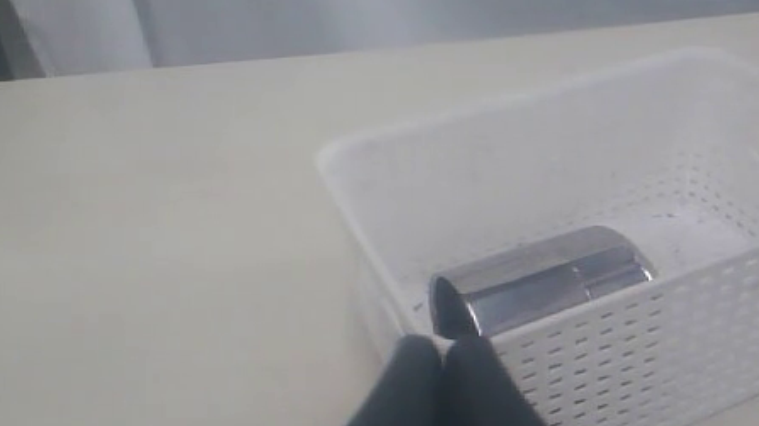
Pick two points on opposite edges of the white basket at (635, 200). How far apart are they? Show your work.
Physical size ≈ 16.7 cm
Opposite edges: (602, 73), (694, 419)
Size in pixels = sqrt((694 - 602)^2 + (419 - 73)^2) = 358 px
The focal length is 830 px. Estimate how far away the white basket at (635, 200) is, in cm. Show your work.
Distance = focal length * physical size / size in pixels = 830 * 16.7 / 358 = 38.7 cm
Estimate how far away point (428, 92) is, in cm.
60.6
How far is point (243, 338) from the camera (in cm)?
39.8
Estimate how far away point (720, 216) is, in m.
0.45
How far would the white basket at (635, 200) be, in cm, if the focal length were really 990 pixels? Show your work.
Distance = focal length * physical size / size in pixels = 990 * 16.7 / 358 = 46.2 cm
